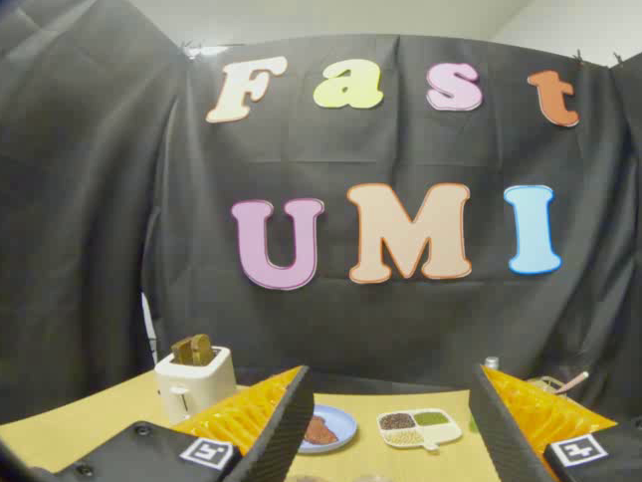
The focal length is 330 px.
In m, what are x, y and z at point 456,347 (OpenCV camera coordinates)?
(0.360, 0.341, 0.799)

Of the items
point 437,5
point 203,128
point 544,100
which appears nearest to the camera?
point 544,100

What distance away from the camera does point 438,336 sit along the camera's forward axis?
0.81m

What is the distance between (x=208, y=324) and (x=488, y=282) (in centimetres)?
84.8

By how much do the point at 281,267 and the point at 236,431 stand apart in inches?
33.14

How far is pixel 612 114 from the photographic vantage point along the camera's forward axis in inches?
26.14

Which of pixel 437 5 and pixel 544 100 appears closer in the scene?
pixel 544 100

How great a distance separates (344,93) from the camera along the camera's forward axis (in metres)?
0.94

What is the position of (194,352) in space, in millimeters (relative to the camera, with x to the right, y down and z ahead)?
(-273, 254, 604)

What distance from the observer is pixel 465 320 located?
2.626ft

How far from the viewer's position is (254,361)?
924 mm

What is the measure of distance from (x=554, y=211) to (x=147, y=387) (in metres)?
1.30

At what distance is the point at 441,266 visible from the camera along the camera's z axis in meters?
0.83

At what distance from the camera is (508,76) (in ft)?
2.69

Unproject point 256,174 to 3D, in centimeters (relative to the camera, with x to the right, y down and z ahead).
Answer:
(-20.5, -22.9, 97.4)

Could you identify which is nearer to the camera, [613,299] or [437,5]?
[613,299]

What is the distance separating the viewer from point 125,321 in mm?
936

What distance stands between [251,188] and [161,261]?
0.41 m

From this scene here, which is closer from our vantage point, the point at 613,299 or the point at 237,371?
the point at 613,299

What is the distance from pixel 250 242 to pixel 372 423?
2.126 ft

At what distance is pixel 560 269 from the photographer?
71.4 cm

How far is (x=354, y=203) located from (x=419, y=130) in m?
0.32

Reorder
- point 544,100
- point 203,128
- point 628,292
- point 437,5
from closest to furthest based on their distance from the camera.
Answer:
point 628,292
point 544,100
point 203,128
point 437,5
